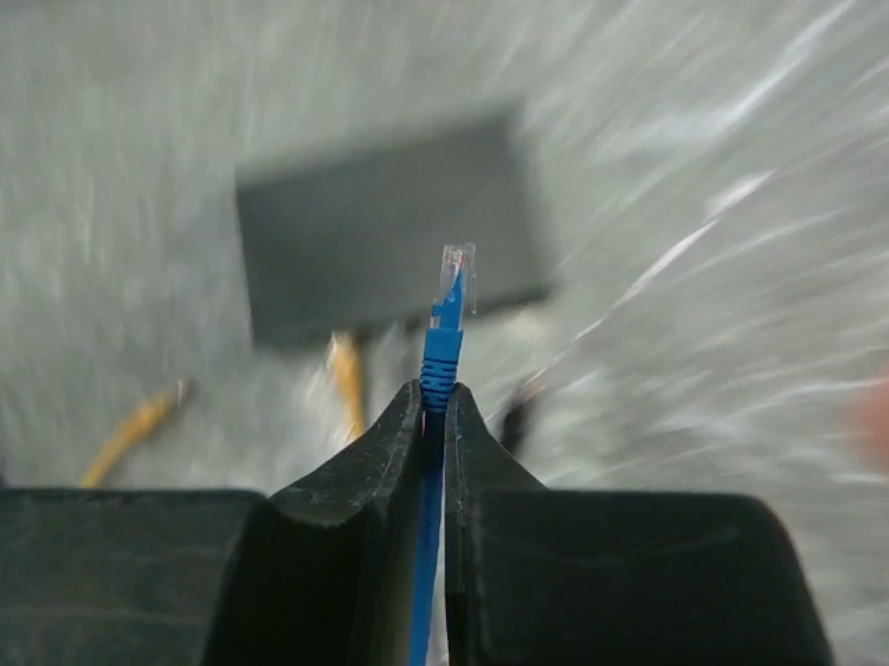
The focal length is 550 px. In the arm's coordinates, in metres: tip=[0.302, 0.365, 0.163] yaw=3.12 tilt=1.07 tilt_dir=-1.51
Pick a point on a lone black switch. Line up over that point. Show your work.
Lone black switch: at (389, 229)
Where the gripper would land: (487, 414)
Error right in the image: about -0.046 m
Error up in the image: about 0.091 m
Image right, in the arm's axes = (cos(yaw), sin(yaw)) = (cos(3.12), sin(3.12)) = (-1.000, 0.022)
Image up, in the arm's axes = (-sin(yaw), cos(yaw)) = (-0.022, -1.000)
Move = error right * image right + error up * image up = -0.046 * (-1.000, 0.022) + 0.091 * (-0.022, -1.000) = (0.044, -0.092) m
New position = tip + move = (0.302, 0.365) + (0.044, -0.092) = (0.346, 0.273) m
Distance to move = sqrt(0.044^2 + (-0.092)^2) = 0.102 m
Lined up before the move (within 0.02 m)? 0.102 >= 0.02, so no
